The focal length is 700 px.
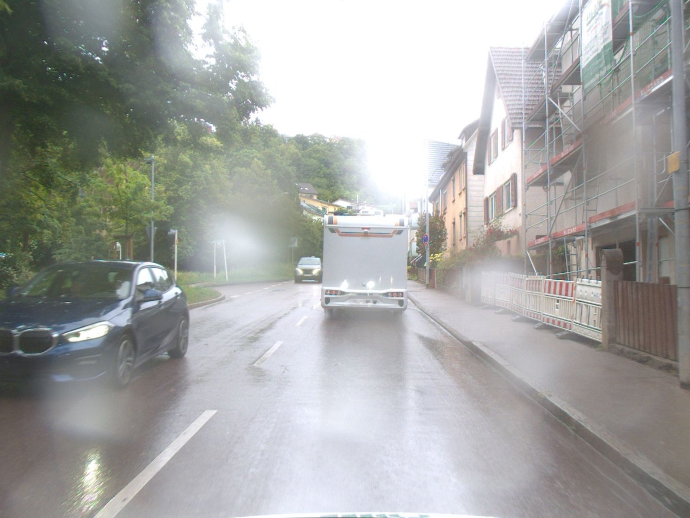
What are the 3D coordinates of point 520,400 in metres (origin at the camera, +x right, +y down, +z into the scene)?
(1.94, 1.49, 7.70)

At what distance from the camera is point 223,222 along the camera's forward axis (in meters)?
51.8

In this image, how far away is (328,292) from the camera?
1753 centimetres

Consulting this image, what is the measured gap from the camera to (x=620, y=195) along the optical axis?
17.3m

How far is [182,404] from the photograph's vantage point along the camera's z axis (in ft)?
23.8

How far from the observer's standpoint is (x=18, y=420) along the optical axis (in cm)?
752

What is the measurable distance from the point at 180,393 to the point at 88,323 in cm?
129

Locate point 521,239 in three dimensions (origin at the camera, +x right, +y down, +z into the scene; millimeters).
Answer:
(6909, -717, 27398)

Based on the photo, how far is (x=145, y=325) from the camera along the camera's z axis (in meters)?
8.84

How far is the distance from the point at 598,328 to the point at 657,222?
663 centimetres

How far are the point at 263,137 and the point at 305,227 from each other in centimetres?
5776

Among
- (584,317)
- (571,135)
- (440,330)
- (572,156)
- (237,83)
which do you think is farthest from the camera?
(571,135)

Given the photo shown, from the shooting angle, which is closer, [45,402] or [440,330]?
[45,402]

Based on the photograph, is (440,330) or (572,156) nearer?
(440,330)

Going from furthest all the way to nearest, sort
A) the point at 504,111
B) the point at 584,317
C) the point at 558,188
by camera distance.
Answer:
the point at 504,111, the point at 558,188, the point at 584,317

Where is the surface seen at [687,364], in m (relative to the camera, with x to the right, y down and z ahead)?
(3.85, 1.13, 7.87)

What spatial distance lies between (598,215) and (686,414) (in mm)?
10412

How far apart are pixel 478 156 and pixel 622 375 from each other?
2734cm

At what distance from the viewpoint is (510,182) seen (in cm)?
2845

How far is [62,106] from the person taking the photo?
14.1m

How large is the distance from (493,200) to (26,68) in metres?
25.2

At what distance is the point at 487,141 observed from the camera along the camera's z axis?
34537 mm

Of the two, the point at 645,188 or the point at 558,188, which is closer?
the point at 645,188
